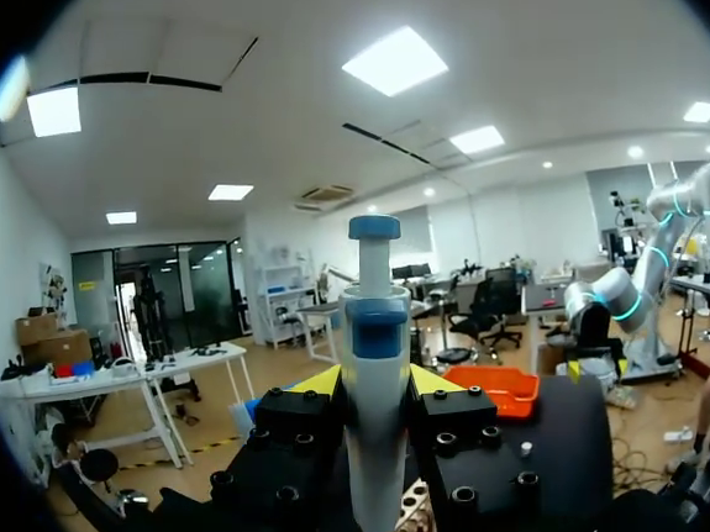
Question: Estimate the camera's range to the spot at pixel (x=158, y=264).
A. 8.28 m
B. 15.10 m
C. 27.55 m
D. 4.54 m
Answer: D. 4.54 m

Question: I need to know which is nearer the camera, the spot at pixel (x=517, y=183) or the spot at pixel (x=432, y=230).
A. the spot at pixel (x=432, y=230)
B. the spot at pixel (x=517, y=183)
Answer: B. the spot at pixel (x=517, y=183)

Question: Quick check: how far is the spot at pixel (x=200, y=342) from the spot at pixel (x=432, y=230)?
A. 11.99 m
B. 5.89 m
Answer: B. 5.89 m

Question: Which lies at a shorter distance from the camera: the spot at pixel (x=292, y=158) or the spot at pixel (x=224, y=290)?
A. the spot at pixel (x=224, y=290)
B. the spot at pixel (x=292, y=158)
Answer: B. the spot at pixel (x=292, y=158)

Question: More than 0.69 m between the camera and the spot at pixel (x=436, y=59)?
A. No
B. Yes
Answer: B. Yes

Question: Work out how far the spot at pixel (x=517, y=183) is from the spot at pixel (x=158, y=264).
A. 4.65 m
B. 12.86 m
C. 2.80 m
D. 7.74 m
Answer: D. 7.74 m

